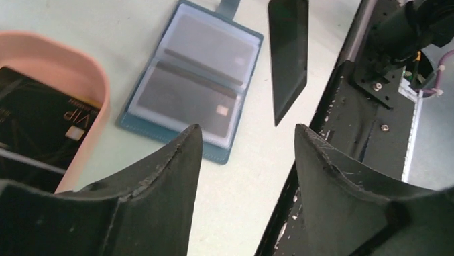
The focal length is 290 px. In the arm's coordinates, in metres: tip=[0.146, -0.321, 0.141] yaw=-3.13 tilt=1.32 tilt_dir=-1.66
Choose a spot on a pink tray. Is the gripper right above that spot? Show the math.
Pink tray: at (49, 61)
Spot straight below the gripper: (196, 171)
Error right in the picture ≈ -0.132 m
Error up in the picture ≈ 0.079 m
Picture right, in the arm's axes = (cos(yaw), sin(yaw)) = (cos(-3.13), sin(-3.13)) = (-1.000, -0.012)
Picture up, in the arm's axes = (-sin(yaw), cos(yaw)) = (0.012, -1.000)
Move = error right × picture right + error up × picture up = -0.132 × (-1.000, -0.012) + 0.079 × (0.012, -1.000) = (0.133, -0.077) m
Goal = tip + move = (0.146, -0.321) + (0.133, -0.077) = (0.279, -0.398) m
Length of the move = √(0.133² + (-0.077)²) = 0.154 m
Lined up (within 0.02 m)? 0.154 ≥ 0.02, so no
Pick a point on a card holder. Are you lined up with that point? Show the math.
Card holder: at (193, 84)
Spot straight below the gripper: (196, 171)
Error right in the picture ≈ -0.011 m
Error up in the picture ≈ 0.081 m
Picture right, in the arm's axes = (cos(yaw), sin(yaw)) = (cos(-3.13), sin(-3.13)) = (-1.000, -0.012)
Picture up, in the arm's axes = (-sin(yaw), cos(yaw)) = (0.012, -1.000)
Move = error right × picture right + error up × picture up = -0.011 × (-1.000, -0.012) + 0.081 × (0.012, -1.000) = (0.012, -0.081) m
Goal = tip + move = (0.146, -0.321) + (0.012, -0.081) = (0.158, -0.402) m
Length of the move = √(0.012² + (-0.081)²) = 0.082 m
Lined up (within 0.02 m)? 0.082 ≥ 0.02, so no
